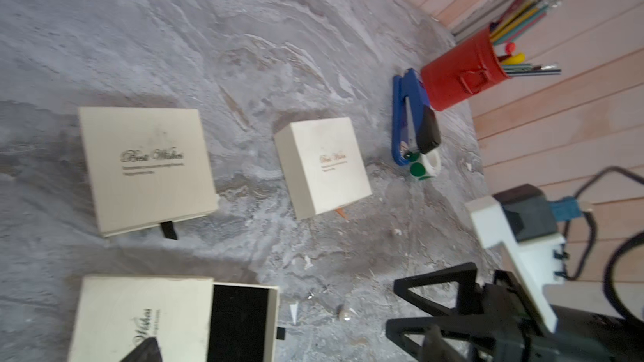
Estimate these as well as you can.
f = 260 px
How far the fingers are from the pearl earring seen at (344, 314)? (Unit: mm) Number only.
218

